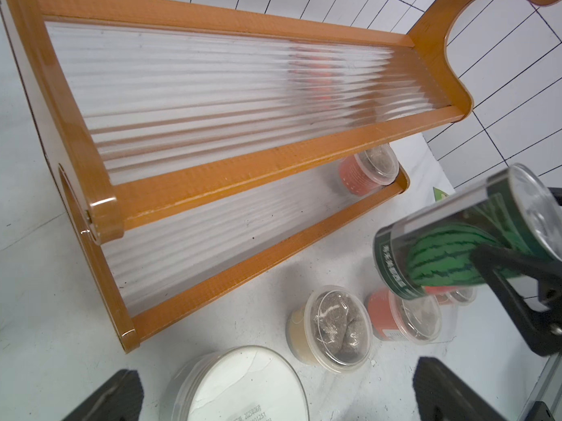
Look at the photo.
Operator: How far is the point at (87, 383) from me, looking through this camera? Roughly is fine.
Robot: About 0.20m
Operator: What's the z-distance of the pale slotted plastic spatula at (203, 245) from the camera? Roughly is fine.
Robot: Can't see any pale slotted plastic spatula
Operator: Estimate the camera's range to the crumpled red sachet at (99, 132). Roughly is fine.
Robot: Can't see any crumpled red sachet
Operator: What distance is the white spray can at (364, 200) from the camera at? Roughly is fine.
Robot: White spray can not visible
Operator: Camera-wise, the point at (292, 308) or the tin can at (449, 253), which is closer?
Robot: The tin can at (449, 253)
